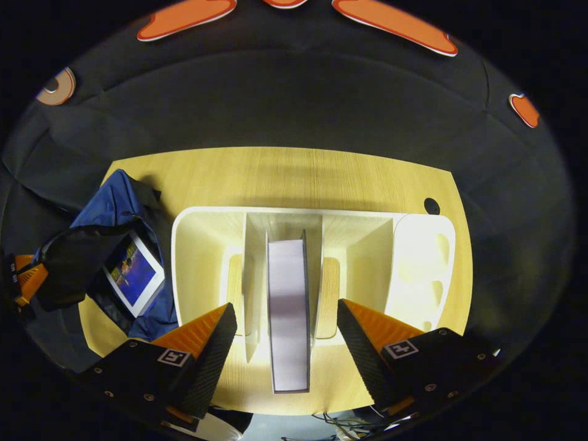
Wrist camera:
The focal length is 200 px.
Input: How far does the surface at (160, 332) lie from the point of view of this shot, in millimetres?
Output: About 279 millimetres.
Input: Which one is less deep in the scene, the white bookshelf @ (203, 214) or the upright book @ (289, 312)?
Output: The upright book.
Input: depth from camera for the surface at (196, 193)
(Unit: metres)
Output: About 0.418 metres.
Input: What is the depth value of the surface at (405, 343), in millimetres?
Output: About 68 millimetres.
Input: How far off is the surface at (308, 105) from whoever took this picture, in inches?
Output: About 11.2 inches.
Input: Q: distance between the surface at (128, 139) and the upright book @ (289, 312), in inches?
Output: About 21.9 inches.
